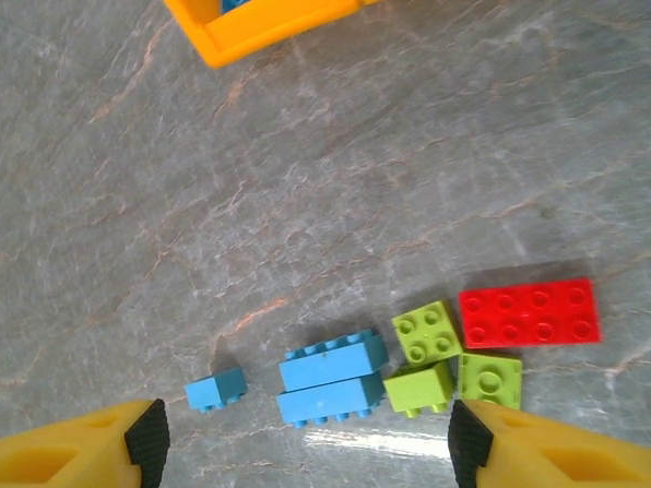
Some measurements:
How far in front of the end effector tip, along its axis, is the lime brick at [428, 338]?
Answer:
~5.2 in
Which way must you shift to be aligned with the lime brick at [428, 338]: left or right?
Answer:
Right
How far forward of the tool tip is the blue brick at [353, 395], along the tool axis?
Answer:
~5.0 in
What forward advance puts the fingertips level with the blue lego at [217, 390]?
Answer:
~6.6 in
